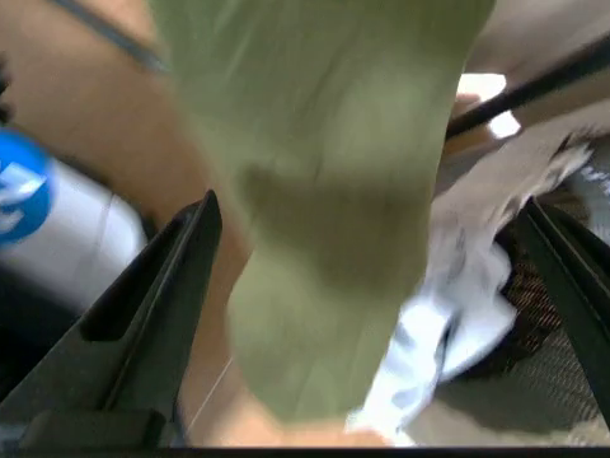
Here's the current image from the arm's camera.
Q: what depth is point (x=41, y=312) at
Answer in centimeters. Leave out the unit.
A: 40.6
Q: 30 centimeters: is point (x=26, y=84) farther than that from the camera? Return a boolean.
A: True
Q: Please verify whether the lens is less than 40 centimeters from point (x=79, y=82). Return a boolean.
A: False
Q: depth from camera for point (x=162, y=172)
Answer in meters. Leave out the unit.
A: 0.640
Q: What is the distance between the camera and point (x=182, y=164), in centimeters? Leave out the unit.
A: 64.4
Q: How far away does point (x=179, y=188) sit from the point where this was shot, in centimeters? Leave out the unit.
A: 64.7
